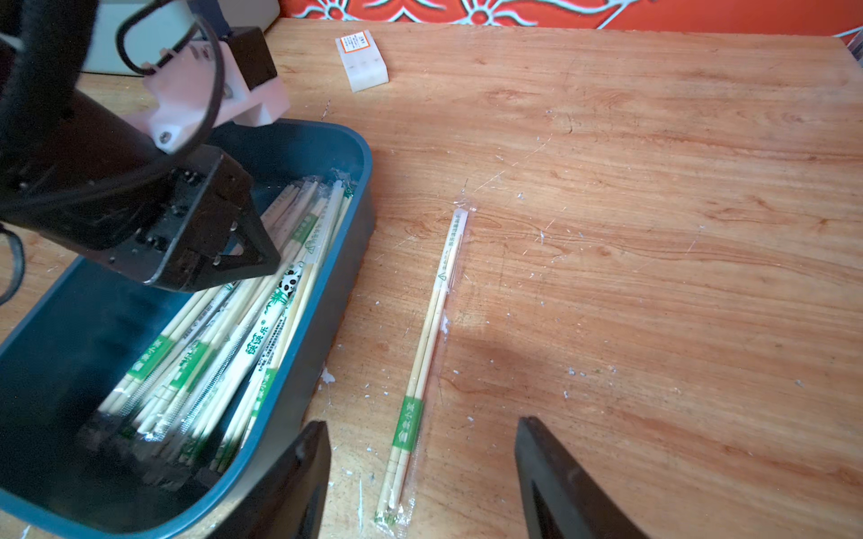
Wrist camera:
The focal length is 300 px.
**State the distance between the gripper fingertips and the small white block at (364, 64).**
~39.9 cm.

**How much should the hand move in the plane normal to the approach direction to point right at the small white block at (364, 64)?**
Left 7.6 cm and up 12.6 cm.

